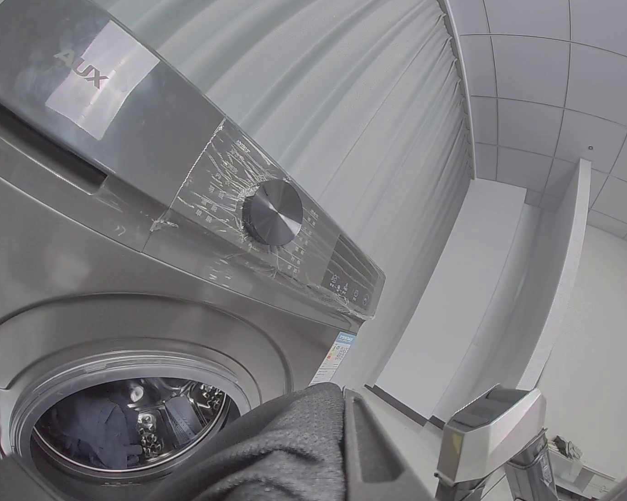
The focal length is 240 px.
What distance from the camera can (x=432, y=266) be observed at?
2.35 m

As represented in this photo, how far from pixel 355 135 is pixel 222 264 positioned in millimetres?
983

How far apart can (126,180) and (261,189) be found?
100 mm

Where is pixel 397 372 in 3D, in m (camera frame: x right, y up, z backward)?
(0.884, -1.291, -2.213)

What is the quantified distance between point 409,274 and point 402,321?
58.6 cm

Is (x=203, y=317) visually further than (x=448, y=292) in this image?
No

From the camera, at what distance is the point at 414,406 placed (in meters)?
2.00

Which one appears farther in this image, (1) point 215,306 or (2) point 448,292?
(2) point 448,292

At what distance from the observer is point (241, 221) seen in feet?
0.65

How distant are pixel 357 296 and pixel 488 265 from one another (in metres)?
2.55

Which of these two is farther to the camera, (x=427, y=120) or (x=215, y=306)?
(x=427, y=120)

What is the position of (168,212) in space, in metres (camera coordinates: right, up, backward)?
(-0.103, 0.028, -0.154)

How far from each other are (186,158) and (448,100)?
2.16 meters

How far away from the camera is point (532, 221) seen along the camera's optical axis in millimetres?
2150

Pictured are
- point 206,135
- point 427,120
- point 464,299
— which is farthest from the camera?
point 464,299

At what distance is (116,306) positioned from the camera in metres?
0.16

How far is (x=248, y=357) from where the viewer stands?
267 millimetres

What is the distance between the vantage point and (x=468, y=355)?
2.00 metres

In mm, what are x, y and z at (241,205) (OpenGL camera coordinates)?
(-60, 38, -195)

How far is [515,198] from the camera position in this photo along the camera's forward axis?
2.23 metres

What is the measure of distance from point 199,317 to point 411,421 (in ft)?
8.61

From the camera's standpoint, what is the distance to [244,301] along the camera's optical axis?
226 mm

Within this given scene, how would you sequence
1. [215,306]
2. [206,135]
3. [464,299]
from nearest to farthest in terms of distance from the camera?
[206,135]
[215,306]
[464,299]
